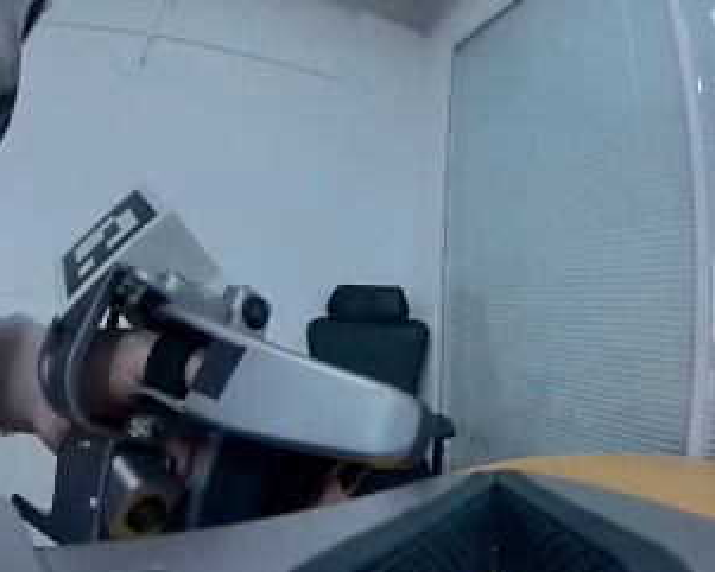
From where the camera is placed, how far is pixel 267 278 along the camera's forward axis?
1530 mm

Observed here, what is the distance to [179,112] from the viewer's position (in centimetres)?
144.1

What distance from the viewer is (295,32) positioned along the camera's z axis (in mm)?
1561

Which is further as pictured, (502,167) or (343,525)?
(502,167)

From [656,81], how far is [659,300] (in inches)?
24.43

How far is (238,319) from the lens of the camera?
0.622ft

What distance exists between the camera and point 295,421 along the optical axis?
0.360ft

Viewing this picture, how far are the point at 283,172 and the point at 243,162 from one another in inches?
6.66

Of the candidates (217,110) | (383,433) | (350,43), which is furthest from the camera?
(350,43)

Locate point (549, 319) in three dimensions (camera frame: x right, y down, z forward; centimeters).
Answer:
(58.4, 10.5, 99.0)

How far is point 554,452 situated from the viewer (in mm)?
921

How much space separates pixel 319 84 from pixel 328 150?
0.327 metres

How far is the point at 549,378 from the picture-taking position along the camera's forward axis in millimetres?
970

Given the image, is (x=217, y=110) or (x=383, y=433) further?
(x=217, y=110)

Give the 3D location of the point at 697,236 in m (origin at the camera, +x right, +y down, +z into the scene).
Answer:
(0.753, -0.126, 0.564)

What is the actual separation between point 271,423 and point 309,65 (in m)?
1.816

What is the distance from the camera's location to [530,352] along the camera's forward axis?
1.057 metres

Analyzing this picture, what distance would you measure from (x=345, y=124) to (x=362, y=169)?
22.3cm

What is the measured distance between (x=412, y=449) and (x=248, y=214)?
5.009ft

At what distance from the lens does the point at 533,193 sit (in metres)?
1.098

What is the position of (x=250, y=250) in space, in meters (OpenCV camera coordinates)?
(-0.434, -0.142, 1.519)

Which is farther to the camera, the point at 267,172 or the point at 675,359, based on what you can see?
the point at 267,172

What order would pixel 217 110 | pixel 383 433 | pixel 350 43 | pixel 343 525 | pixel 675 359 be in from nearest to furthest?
1. pixel 343 525
2. pixel 383 433
3. pixel 675 359
4. pixel 217 110
5. pixel 350 43
